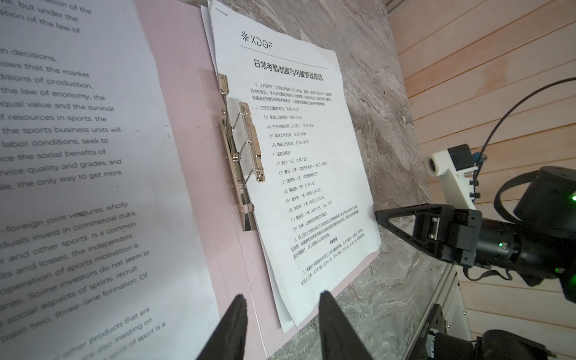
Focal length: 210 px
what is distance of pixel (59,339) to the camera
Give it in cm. About 9.6 cm from the camera.
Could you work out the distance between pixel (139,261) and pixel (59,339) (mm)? Just about 44 mm.
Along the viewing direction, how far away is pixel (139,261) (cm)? About 12.4 cm.
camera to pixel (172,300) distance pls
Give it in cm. About 13.2 cm from the camera.
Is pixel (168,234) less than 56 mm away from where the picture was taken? no
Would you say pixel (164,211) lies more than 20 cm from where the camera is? no
